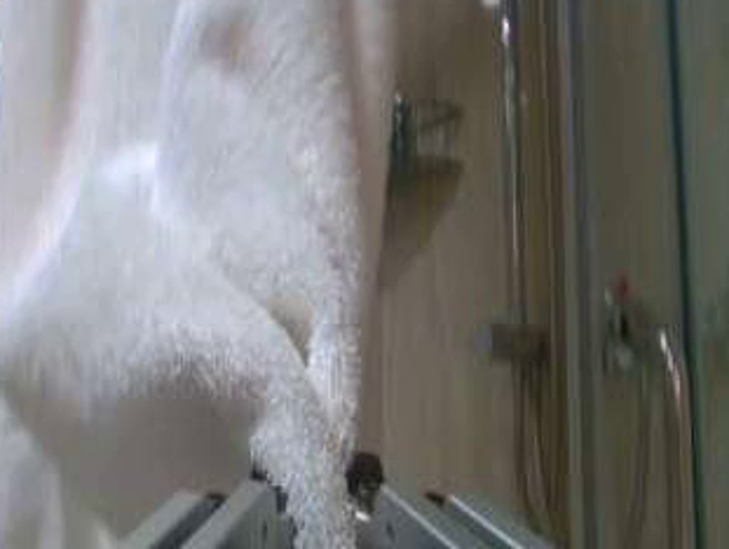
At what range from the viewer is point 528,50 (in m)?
1.13

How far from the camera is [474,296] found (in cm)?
120.1

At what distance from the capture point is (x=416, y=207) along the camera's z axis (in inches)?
52.35

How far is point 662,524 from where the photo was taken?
0.52m

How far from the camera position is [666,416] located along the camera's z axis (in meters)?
0.50

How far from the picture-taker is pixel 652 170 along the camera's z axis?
52.5 cm

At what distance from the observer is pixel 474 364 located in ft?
3.91

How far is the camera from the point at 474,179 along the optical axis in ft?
4.00

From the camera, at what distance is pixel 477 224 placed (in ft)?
3.96
